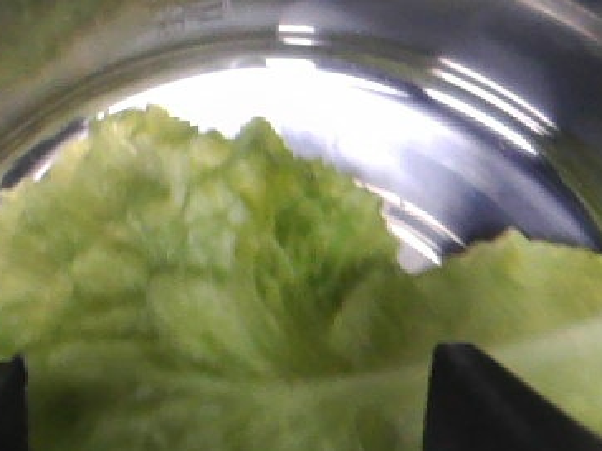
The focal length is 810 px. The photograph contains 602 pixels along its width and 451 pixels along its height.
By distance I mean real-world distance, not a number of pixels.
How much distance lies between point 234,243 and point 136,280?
1.00 inches

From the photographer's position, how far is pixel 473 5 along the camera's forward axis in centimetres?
18.1

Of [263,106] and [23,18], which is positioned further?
[263,106]

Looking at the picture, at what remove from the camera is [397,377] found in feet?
0.582

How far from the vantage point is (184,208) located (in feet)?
0.657

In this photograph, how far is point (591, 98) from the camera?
0.590 feet

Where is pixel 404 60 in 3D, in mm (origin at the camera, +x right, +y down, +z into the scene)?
(25, -41, 205)

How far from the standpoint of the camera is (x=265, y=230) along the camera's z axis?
0.202 metres

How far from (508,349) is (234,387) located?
0.195ft

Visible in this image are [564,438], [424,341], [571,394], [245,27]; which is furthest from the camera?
[245,27]

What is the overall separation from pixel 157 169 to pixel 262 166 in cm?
2.6

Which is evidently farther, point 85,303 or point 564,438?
point 85,303

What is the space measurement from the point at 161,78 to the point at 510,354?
11.1 centimetres

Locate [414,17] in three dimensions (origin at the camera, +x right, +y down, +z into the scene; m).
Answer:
(0.026, -0.048, 0.191)

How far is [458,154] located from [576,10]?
0.051 meters

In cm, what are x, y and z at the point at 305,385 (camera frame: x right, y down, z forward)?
(0.1, 3.5, 18.3)

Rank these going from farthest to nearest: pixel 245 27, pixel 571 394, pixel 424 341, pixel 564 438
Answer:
1. pixel 245 27
2. pixel 424 341
3. pixel 571 394
4. pixel 564 438

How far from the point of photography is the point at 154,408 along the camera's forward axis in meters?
0.186

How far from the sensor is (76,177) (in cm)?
20.8

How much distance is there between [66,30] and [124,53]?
0.021 m

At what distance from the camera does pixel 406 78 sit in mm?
209

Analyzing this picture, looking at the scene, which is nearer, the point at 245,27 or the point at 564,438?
the point at 564,438

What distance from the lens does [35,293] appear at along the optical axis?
20.1 centimetres
